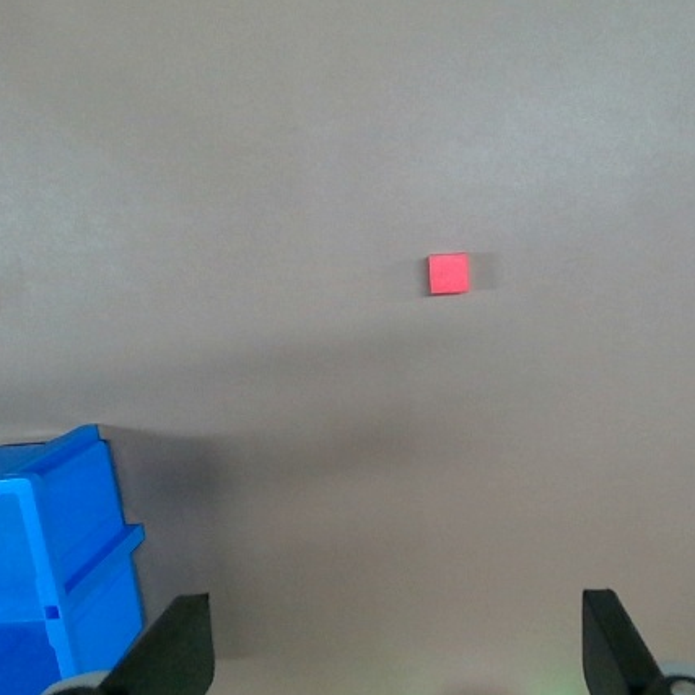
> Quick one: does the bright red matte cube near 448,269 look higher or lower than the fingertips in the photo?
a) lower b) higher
b
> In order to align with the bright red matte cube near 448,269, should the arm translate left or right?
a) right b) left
a
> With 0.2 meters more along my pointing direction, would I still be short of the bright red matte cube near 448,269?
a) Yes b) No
a
